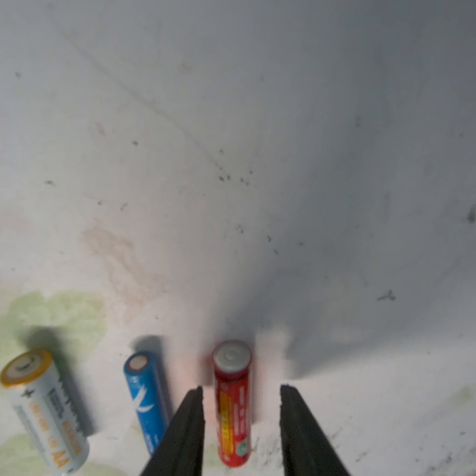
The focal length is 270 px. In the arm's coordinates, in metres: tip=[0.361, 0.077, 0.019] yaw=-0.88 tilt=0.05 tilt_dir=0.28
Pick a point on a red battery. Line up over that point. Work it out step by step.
Red battery: pixel (232, 404)
Spot straight below the gripper: (235, 397)
Gap right in the picture ≈ -0.001 m
Gap up in the picture ≈ 0.002 m
Picture right, in the arm's axes = (cos(yaw), sin(yaw)) = (cos(-0.88), sin(-0.88)) = (0.637, -0.771)
Picture up, in the arm's axes = (-sin(yaw), cos(yaw)) = (0.771, 0.637)
Move = gap right × picture right + gap up × picture up = -0.001 × (0.637, -0.771) + 0.002 × (0.771, 0.637) = (0.001, 0.002) m
Goal = tip + move = (0.361, 0.077) + (0.001, 0.002) = (0.362, 0.079) m
Distance to move = √(0.001² + 0.002²) = 0.002 m
Lined up before moving (within 0.02 m)? 0.002 < 0.02, so yes
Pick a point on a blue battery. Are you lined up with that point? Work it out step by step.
Blue battery: pixel (144, 396)
Spot straight below the gripper: (235, 397)
Gap right in the picture ≈ -0.031 m
Gap up in the picture ≈ 0.003 m
Picture right, in the arm's axes = (cos(yaw), sin(yaw)) = (cos(-0.88), sin(-0.88)) = (0.637, -0.771)
Picture up, in the arm's axes = (-sin(yaw), cos(yaw)) = (0.771, 0.637)
Move = gap right × picture right + gap up × picture up = -0.031 × (0.637, -0.771) + 0.003 × (0.771, 0.637) = (-0.017, 0.026) m
Goal = tip + move = (0.361, 0.077) + (-0.017, 0.026) = (0.344, 0.103) m
Distance to move = √((-0.017)² + 0.026²) = 0.031 m
Lined up (within 0.02 m)? 0.031 ≥ 0.02, so no
